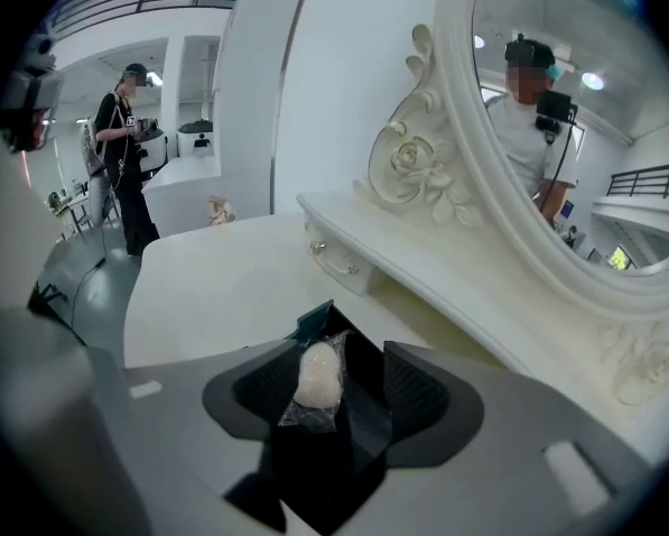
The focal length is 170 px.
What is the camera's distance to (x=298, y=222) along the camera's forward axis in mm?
416

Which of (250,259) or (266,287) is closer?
(266,287)

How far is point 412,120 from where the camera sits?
0.197 meters

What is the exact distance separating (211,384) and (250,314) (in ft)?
0.630

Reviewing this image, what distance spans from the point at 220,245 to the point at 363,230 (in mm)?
280

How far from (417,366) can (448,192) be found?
0.253 m

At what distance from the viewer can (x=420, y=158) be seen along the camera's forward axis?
21.0 cm

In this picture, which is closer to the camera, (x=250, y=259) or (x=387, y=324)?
(x=387, y=324)

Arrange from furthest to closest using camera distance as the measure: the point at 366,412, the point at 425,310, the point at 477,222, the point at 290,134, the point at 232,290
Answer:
the point at 290,134, the point at 425,310, the point at 232,290, the point at 477,222, the point at 366,412

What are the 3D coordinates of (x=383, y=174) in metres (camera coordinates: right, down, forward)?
(0.089, -0.171, 0.277)

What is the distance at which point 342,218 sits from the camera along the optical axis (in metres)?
0.252

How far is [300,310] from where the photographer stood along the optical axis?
240 millimetres

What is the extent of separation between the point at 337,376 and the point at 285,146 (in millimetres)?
855

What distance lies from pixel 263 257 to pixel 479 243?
0.355 m

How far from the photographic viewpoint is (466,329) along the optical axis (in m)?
0.143

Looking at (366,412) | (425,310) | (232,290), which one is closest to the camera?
(366,412)

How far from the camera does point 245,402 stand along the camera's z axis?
0.161 feet

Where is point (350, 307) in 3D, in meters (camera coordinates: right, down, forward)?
(0.024, 0.062, 0.257)

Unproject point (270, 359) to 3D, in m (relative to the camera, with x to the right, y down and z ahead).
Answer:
(-0.028, 0.039, 0.066)

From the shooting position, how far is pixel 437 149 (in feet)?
0.620

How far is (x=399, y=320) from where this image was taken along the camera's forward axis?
9.89 inches

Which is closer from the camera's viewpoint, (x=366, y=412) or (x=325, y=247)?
(x=366, y=412)

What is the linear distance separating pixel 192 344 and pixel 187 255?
0.187m
